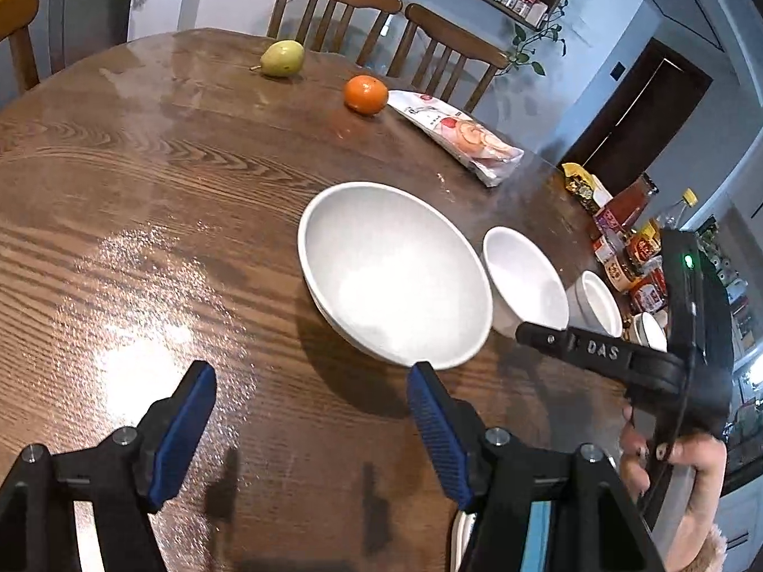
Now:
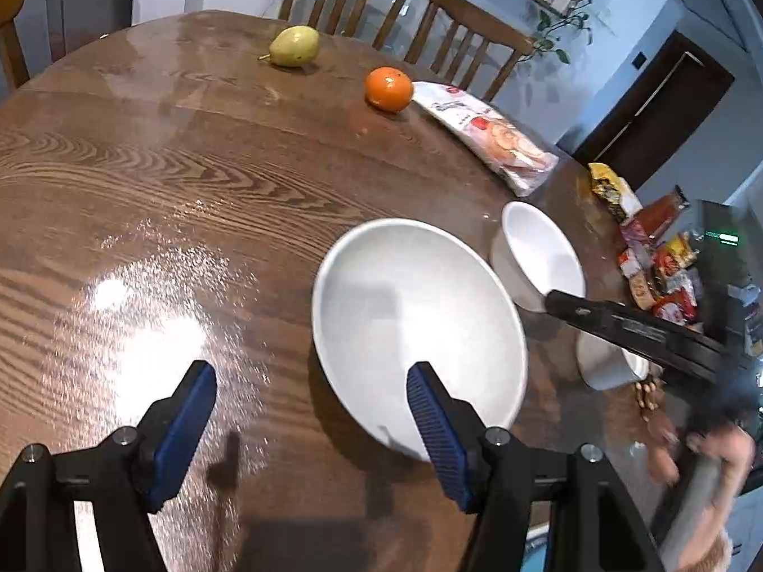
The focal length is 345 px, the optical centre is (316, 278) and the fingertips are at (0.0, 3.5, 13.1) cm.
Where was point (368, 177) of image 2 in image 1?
[348, 165]
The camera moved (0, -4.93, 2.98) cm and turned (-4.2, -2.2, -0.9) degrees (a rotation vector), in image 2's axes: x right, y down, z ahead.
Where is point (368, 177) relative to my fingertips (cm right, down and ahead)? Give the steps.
Match in image 1: (348, 165)
Lens distortion: small
Corrected for the turn = (348, 165) rotated by (4.2, 2.2, 0.9) degrees = (365, 136)
Disparity in y = 136 - 177 = -41 px
Pixels from centre = 136 - 278 = -142 px
Depth = (focal length * move down - pixels from centre * move ahead) / disparity = (345 * (-4.93) - (-142) * 2.98) / (-41) = (-1700.85 - (-423.16)) / (-41) = -1277.69 / (-41) = 31.2 cm
Right of the camera: about 4.9 cm
Down from the camera: about -9.5 cm
Offset = (right, down, depth) - fingertips = (4.9, -9.5, 31.2) - (0.0, 3.5, 13.1) = (4.9, -13.0, 18.1) cm
Between the fingers? no
